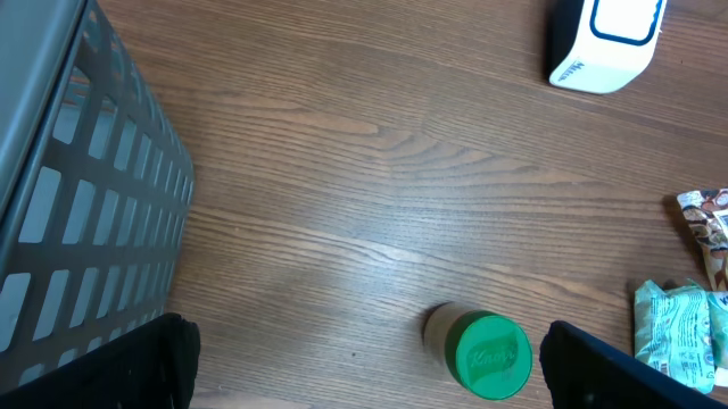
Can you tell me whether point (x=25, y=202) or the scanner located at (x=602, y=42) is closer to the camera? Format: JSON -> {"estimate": "point (x=25, y=202)"}
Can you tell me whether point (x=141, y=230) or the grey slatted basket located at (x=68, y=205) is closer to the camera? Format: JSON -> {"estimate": "grey slatted basket located at (x=68, y=205)"}
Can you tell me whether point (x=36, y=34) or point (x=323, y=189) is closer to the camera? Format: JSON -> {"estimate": "point (x=36, y=34)"}
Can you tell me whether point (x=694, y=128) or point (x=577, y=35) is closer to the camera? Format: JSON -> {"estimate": "point (x=577, y=35)"}
